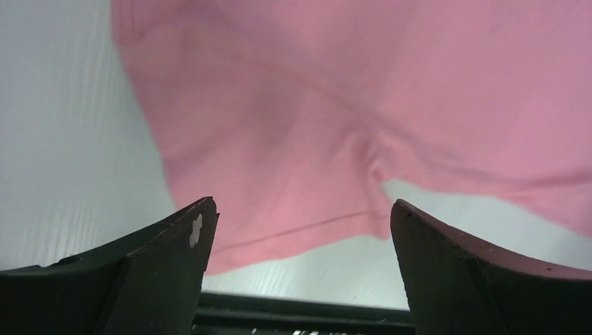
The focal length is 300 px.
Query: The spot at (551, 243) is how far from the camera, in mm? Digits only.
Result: 334
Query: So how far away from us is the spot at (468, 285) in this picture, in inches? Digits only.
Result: 3.1
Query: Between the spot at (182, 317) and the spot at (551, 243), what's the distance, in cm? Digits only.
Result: 39.6
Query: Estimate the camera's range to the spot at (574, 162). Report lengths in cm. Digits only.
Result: 29.0
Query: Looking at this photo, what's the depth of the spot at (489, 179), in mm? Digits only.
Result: 275
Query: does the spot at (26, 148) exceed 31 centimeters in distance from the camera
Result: no
